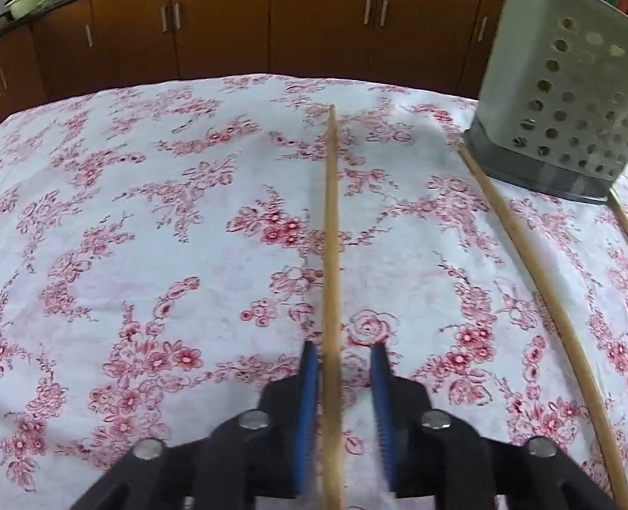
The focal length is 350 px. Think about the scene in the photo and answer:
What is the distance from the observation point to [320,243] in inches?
6.49

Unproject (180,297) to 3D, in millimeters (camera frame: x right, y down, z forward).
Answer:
(-58, 18, 143)

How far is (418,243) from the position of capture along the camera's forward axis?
167 millimetres

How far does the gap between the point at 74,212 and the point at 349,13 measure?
1.208 metres

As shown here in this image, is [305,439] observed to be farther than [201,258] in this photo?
No

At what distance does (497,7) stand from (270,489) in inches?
56.91

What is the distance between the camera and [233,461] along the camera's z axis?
0.063 m

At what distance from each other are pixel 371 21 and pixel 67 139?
1.160 metres

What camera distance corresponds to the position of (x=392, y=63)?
3.815ft

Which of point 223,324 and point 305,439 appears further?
point 223,324

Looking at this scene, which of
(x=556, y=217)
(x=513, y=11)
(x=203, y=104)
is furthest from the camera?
(x=203, y=104)

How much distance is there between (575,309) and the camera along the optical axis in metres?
0.141

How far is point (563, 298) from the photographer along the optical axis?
0.477 feet

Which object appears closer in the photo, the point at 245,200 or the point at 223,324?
the point at 223,324

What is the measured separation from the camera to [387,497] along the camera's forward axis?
9.4 cm

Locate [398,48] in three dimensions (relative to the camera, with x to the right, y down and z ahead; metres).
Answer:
(0.296, -0.774, 1.111)

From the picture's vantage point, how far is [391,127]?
240 mm

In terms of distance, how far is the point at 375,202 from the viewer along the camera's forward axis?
0.608 ft

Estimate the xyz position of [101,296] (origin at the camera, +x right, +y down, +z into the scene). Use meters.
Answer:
(-0.100, 0.018, 0.141)

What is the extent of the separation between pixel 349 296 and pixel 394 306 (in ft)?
0.064

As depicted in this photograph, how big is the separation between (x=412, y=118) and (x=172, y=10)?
1.254 meters

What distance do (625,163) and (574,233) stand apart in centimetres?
8.2

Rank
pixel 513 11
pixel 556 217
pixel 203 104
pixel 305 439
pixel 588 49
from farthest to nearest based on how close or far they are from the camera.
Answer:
pixel 203 104 → pixel 556 217 → pixel 513 11 → pixel 588 49 → pixel 305 439
